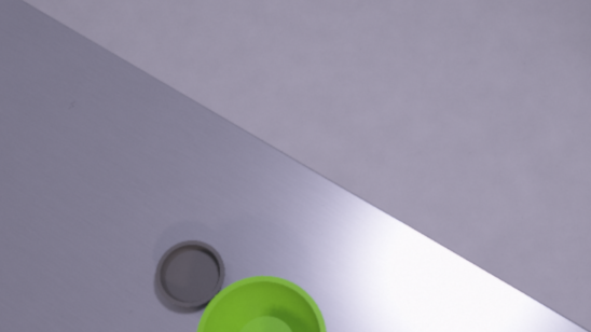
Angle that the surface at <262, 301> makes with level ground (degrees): 52 degrees
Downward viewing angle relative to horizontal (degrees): 66 degrees
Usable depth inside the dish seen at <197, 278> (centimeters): 0.8 centimetres
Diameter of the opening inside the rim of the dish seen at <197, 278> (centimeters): 4.9 centimetres
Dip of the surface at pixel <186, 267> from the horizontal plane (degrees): 0 degrees
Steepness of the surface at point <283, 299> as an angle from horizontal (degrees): 54 degrees
